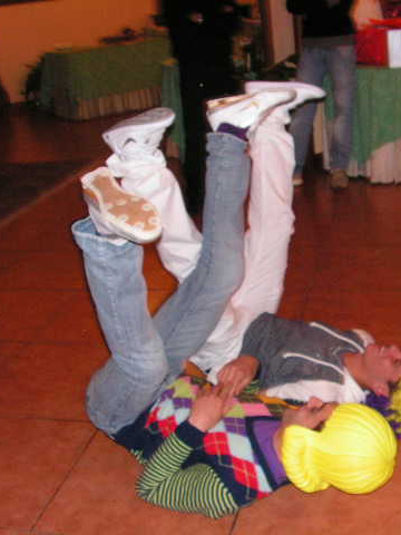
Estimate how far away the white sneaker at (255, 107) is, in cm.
202.1
